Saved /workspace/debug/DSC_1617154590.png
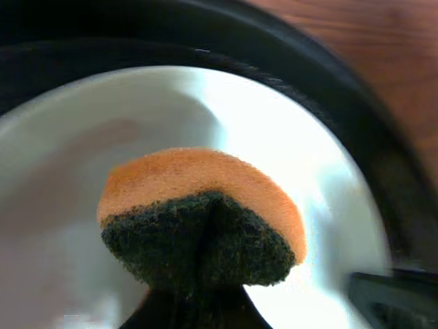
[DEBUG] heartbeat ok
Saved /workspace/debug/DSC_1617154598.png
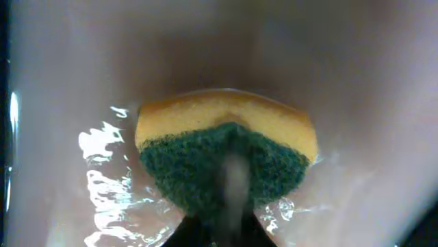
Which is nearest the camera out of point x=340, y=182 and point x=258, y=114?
point x=258, y=114

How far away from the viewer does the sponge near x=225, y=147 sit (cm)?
7.1 cm

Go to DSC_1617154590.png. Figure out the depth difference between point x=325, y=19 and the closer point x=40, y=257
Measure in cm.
8.5 cm

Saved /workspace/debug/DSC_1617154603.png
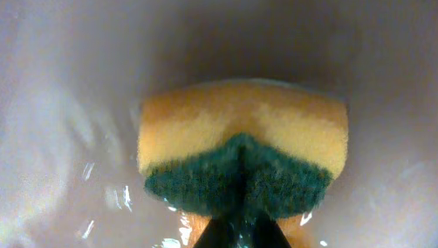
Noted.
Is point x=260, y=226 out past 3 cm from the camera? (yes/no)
yes

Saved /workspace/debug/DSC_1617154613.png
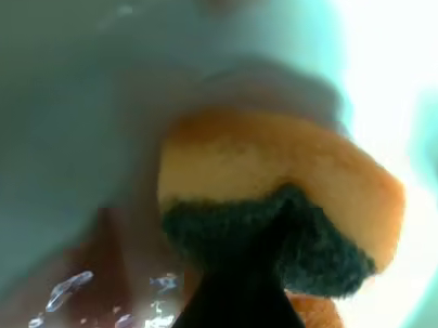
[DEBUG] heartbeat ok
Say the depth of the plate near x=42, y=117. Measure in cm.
9.1 cm

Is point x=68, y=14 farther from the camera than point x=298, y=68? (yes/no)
no

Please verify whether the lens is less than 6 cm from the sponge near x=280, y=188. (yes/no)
no

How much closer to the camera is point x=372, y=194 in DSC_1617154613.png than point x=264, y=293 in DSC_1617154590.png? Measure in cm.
2.5 cm

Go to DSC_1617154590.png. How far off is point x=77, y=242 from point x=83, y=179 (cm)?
2.2 cm

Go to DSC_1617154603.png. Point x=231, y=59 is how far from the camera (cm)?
8.2 cm

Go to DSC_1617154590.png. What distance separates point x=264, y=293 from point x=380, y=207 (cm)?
9.6 cm

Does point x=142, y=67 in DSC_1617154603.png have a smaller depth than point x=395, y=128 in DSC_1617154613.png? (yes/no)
yes

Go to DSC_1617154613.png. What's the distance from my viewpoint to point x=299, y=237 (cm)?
10.0 cm

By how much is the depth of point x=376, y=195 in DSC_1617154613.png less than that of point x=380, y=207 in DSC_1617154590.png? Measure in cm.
7.2 cm

